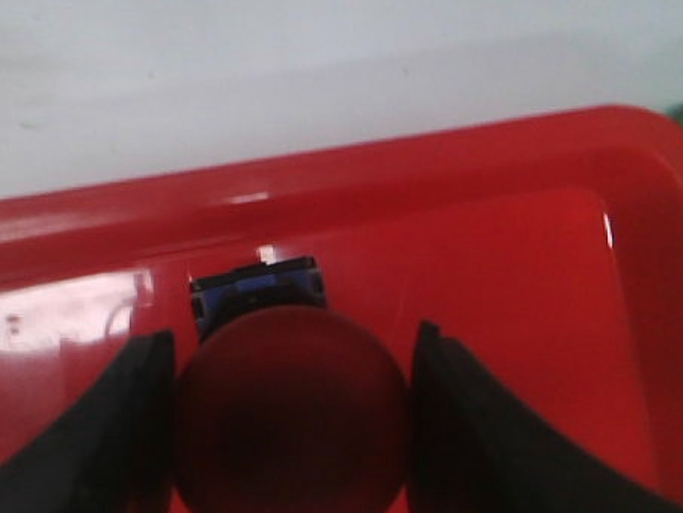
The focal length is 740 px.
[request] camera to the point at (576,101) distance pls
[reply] 270 mm
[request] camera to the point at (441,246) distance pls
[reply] 258 mm
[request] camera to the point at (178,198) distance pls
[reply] 209 mm
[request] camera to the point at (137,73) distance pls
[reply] 237 mm
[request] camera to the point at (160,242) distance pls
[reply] 216 mm
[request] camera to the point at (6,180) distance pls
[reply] 229 mm
